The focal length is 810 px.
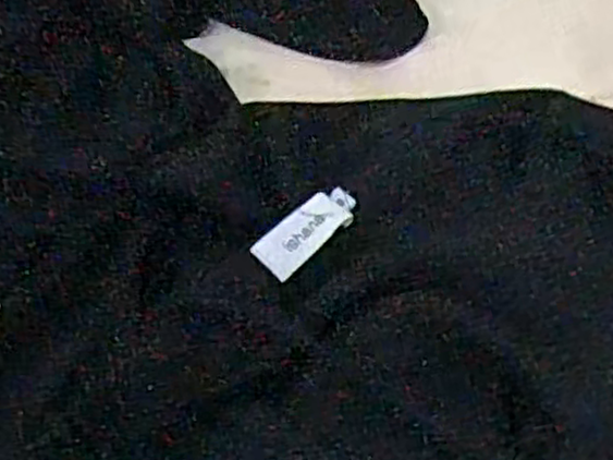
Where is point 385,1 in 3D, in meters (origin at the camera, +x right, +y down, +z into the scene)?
(0.048, -0.138, 0.490)

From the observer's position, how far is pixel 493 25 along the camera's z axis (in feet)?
1.599

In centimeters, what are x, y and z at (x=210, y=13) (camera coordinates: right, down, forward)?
(-5.8, -13.1, 48.8)

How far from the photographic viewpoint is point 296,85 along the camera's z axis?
0.460 m

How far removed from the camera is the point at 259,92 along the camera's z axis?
1.496 ft

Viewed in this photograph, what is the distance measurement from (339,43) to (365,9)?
1.07 inches

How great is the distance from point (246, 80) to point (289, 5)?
2.45 inches

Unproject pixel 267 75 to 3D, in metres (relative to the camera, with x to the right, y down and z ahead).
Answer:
(-0.023, -0.089, 0.466)

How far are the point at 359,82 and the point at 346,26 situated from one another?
0.155 feet

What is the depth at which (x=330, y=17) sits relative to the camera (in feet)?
1.600

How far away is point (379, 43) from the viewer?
18.92 inches

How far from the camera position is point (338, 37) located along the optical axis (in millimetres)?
486

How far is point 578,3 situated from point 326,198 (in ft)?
0.810

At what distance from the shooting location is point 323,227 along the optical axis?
346 mm

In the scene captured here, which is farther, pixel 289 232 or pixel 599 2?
pixel 599 2

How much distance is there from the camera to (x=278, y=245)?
33.7 centimetres

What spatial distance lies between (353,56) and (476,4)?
90mm

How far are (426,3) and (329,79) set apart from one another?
3.63 inches

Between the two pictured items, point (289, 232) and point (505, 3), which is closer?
point (289, 232)

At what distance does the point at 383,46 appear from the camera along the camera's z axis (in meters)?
0.480
